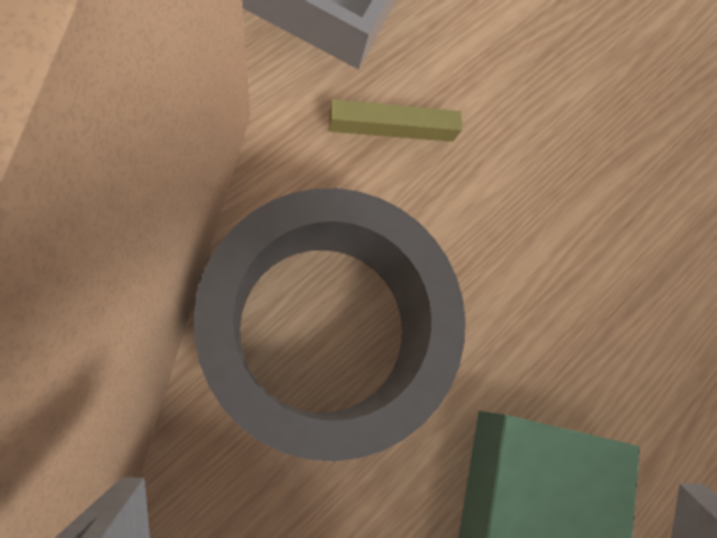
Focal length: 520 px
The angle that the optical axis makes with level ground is 75 degrees.
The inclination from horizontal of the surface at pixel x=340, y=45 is 90 degrees.
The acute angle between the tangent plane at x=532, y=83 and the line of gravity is 90 degrees.
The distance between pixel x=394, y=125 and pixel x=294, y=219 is 8.7 cm.
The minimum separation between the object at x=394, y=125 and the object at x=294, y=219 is 4.8 cm.
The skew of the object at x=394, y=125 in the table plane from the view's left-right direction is 0 degrees.
